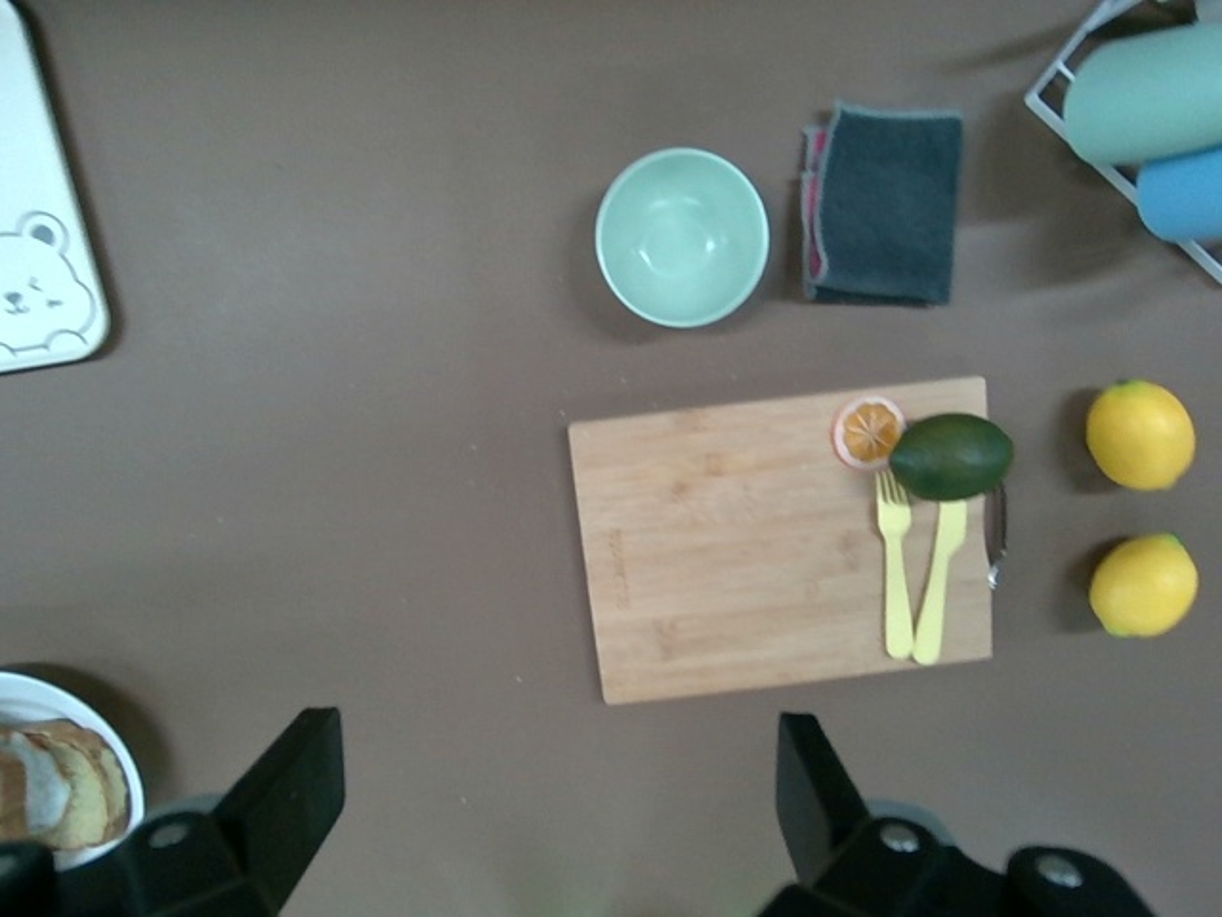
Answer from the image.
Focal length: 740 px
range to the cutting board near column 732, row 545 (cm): 60
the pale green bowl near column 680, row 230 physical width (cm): 12
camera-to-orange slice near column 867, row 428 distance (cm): 58
